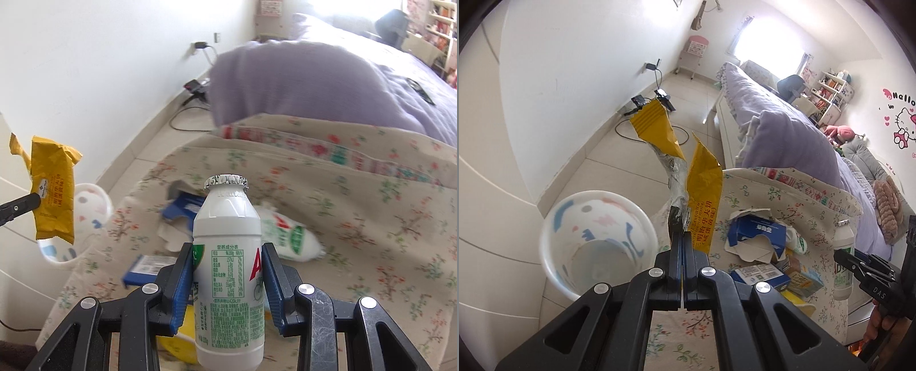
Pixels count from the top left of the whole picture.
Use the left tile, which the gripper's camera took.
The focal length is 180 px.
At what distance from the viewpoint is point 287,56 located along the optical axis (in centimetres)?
19.6

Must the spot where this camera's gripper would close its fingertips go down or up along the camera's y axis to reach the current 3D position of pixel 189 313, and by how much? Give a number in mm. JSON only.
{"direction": "down", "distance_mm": 84}

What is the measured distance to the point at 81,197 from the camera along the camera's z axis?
368mm

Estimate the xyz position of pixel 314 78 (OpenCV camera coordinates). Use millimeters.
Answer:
(95, -128, 187)

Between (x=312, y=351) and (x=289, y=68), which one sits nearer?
(x=312, y=351)

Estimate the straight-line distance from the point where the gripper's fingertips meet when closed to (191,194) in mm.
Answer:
137

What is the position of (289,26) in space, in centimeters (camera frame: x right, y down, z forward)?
(80.4, -225.3, 199.3)

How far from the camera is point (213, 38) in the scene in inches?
48.16

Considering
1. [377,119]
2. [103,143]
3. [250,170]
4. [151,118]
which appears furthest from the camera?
[151,118]

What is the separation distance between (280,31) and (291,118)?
2.904 metres

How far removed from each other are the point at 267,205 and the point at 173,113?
98.8cm

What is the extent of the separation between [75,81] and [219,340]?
2.442ft

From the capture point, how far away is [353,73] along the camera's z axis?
17.2 centimetres

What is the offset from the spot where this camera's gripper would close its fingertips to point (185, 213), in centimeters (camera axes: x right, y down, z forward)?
(-5.4, -1.0, 10.4)

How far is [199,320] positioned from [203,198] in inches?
6.34

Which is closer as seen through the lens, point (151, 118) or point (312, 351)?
point (312, 351)

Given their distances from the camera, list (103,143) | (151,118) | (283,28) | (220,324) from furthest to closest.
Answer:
(283,28)
(151,118)
(103,143)
(220,324)

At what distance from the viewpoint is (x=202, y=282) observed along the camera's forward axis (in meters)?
0.095

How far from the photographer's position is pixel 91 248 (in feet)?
0.814

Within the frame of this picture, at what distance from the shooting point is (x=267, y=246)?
0.351 ft

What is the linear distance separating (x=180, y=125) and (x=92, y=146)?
492mm

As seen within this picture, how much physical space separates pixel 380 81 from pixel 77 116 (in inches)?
30.62

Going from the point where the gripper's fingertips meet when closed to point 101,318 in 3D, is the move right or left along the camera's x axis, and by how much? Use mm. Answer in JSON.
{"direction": "left", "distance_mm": 52}

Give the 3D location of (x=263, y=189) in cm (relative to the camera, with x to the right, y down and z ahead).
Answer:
(4.1, -0.2, 25.3)

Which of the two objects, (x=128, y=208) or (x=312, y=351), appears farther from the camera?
(x=128, y=208)

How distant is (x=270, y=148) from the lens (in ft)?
0.766

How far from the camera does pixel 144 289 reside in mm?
72
